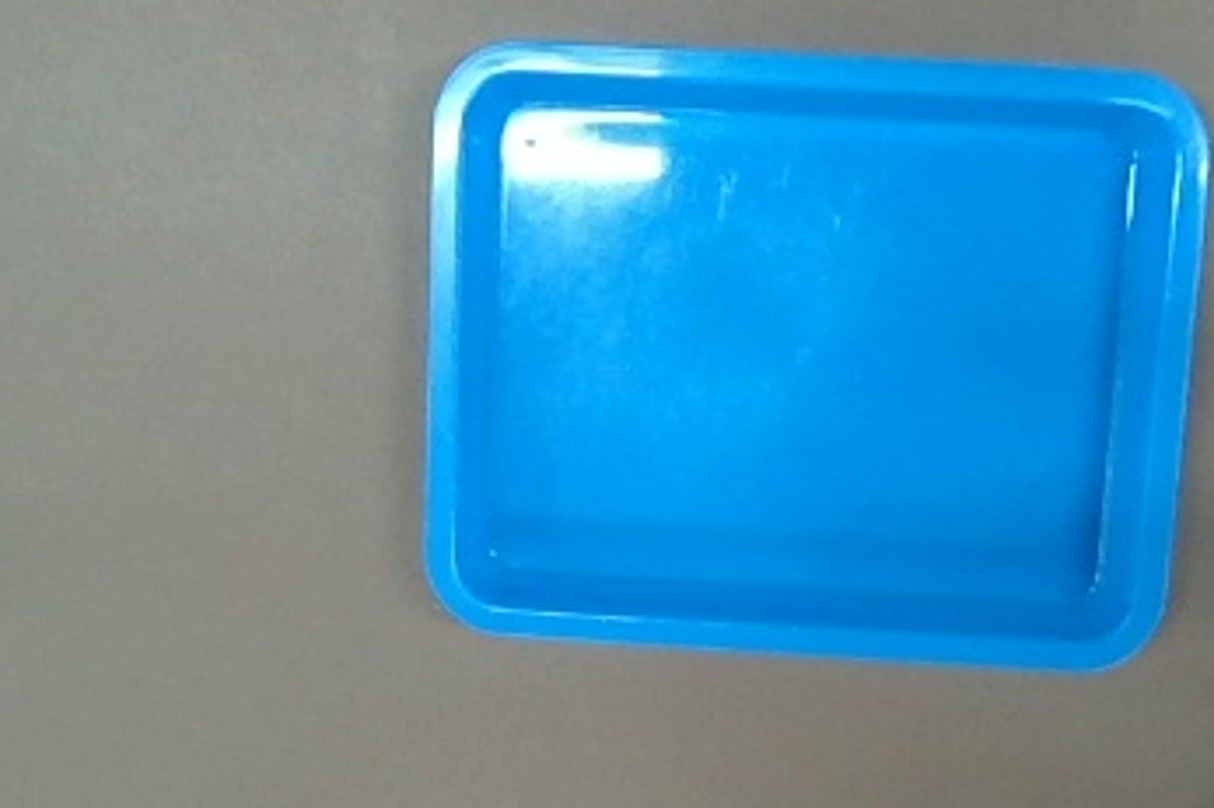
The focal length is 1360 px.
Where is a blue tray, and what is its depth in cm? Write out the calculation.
Position in the image: (809, 341)
Edges: (431, 335), (1189, 375)
Apparent size = √((1189 - 431)² + (375 - 335)²) = 759 px
Physical size ≈ 33.6 cm
Distance = focal length × physical size / apparent size = 1360 × 33.6 / 759 = 60.2 cm
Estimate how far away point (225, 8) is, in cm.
60.9
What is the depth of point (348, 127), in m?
0.615
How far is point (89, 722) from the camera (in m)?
0.662
